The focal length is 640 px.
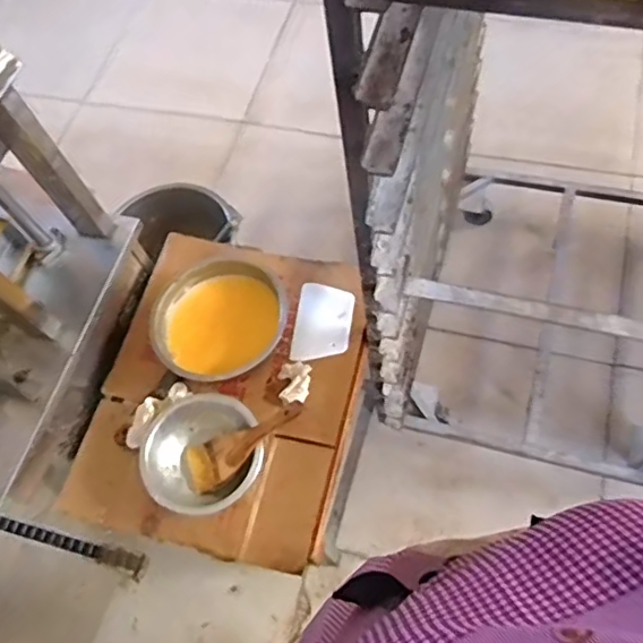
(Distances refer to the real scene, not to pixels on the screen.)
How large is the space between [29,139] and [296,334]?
51.2cm

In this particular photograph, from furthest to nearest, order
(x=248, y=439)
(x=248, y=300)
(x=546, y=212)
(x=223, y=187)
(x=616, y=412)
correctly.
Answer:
(x=223, y=187) > (x=546, y=212) > (x=616, y=412) > (x=248, y=300) > (x=248, y=439)

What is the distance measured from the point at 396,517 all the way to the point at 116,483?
71.5cm

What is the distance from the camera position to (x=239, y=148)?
2.016 meters

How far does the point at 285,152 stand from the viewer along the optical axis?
1.963 m

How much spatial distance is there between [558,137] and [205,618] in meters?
1.634

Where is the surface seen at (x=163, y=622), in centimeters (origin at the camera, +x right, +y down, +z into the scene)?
(-34.9, 66.5, 142.4)

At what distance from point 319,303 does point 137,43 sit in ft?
6.033

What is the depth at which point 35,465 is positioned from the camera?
1082 millimetres

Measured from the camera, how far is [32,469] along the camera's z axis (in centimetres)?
108.2

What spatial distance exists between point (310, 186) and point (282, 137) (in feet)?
0.565

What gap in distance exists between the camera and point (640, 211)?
169.4 centimetres

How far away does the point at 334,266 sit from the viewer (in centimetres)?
116.5

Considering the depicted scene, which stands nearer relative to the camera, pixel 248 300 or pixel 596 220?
pixel 248 300

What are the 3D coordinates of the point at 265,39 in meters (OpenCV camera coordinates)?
(-0.213, -1.073, 2.445)

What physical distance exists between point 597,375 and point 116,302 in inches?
46.07

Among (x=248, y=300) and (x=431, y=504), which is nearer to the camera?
(x=248, y=300)

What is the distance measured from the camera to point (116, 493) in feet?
3.400

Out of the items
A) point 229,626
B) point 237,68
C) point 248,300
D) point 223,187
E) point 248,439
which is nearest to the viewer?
point 248,439

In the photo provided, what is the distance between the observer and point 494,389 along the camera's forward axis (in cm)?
163.2

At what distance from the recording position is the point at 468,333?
165.6 cm

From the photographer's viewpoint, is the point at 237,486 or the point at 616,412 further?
the point at 616,412

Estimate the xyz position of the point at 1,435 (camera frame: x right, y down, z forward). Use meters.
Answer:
(-0.494, 0.176, 0.994)
